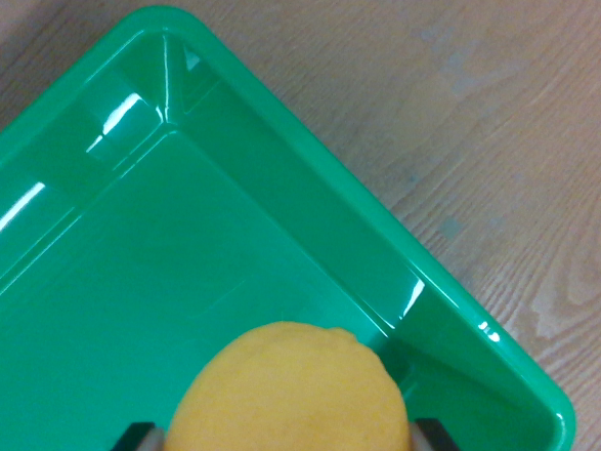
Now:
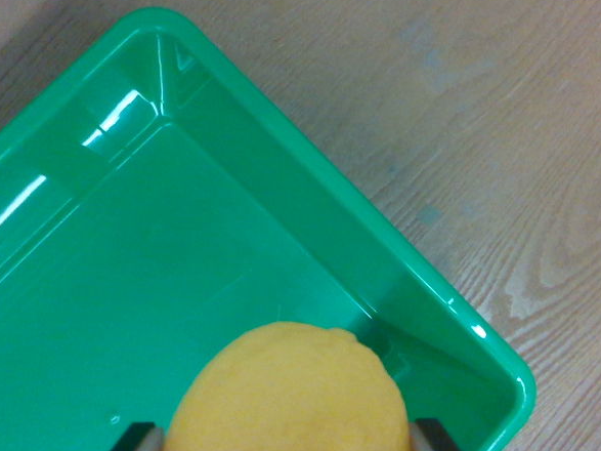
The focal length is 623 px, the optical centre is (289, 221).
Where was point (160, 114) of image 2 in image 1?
[164, 120]
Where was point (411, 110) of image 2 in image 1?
[431, 116]
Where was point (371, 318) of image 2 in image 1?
[387, 336]
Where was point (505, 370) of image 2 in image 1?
[542, 401]
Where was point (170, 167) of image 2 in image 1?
[175, 177]
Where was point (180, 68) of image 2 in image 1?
[189, 69]
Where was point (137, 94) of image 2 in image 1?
[138, 99]
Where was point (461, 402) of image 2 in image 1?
[491, 433]
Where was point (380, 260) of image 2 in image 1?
[405, 281]
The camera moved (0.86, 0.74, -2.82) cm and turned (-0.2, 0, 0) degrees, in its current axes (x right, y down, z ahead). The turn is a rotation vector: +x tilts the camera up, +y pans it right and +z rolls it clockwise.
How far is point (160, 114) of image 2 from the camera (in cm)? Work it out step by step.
Same point in image 1: (164, 120)
Lens distortion: small
Without the rotation = (164, 120) rotated by (0.2, 0, 0) degrees = (164, 118)
Shift in x = 164 - 160 = 4 px, too small to triangulate
Depth by eye: about 42.0 cm
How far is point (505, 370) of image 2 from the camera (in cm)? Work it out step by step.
Same point in image 1: (542, 401)
Lens distortion: small
Without the rotation = (542, 401) rotated by (0.2, 0, 0) degrees = (542, 399)
Shift in x = 542 - 505 = 37 px
Pixels from centre = 542 - 289 = 253 px
Depth = (focal length * move right - pixels from centre * move ahead) / shift = (623 * 0.86 - 253 * (-2.82)) / 37 = (535.78 - (-713.46)) / 37 = 1249.24 / 37 = 33.8 cm
